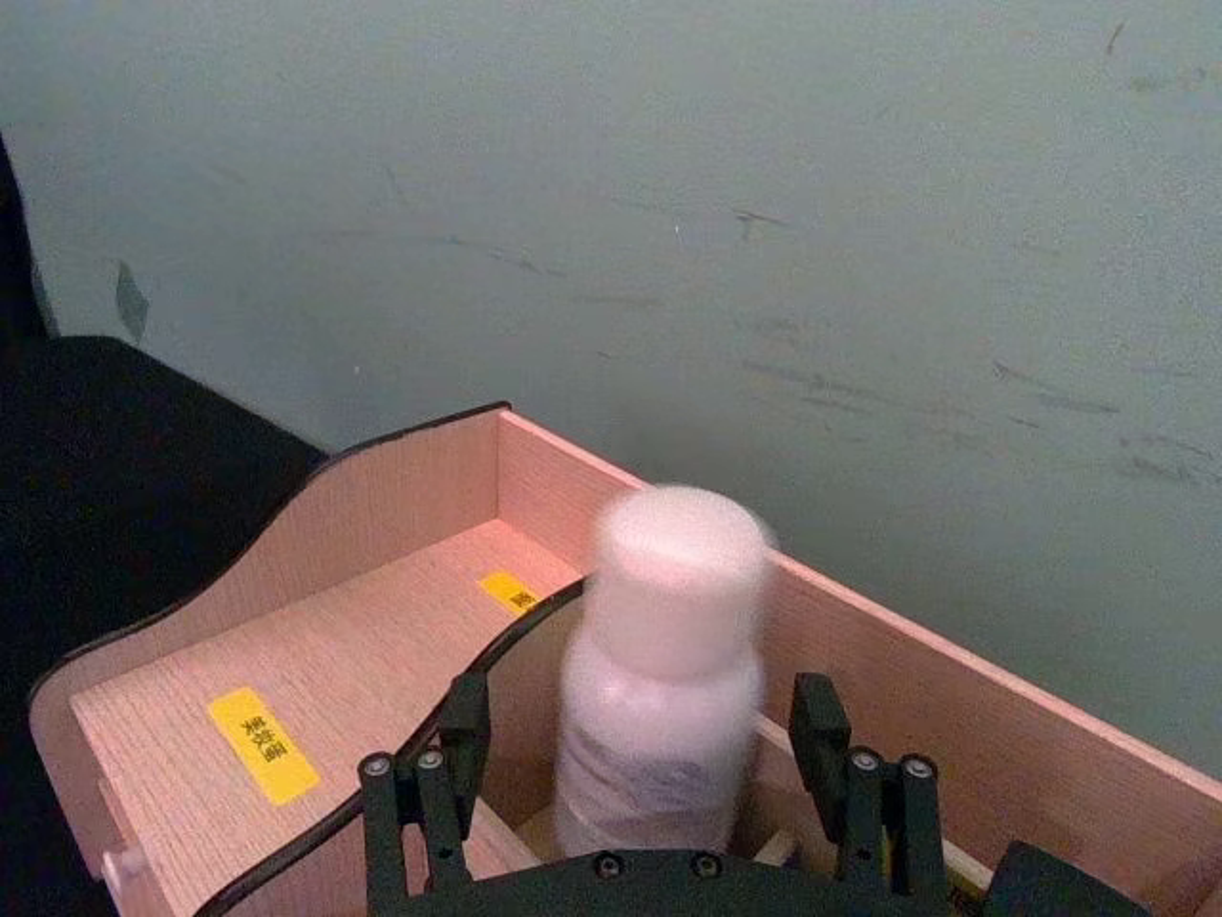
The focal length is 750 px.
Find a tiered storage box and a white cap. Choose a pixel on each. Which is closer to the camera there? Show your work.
Tiered storage box: pixel (344, 669), depth ≈ 25.6 cm
White cap: pixel (659, 669), depth ≈ 14.4 cm
Compare the depths: 14.4 < 25.6
Closer: white cap
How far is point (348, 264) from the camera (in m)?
0.48
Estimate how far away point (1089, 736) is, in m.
0.18
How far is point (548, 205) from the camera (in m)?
0.36
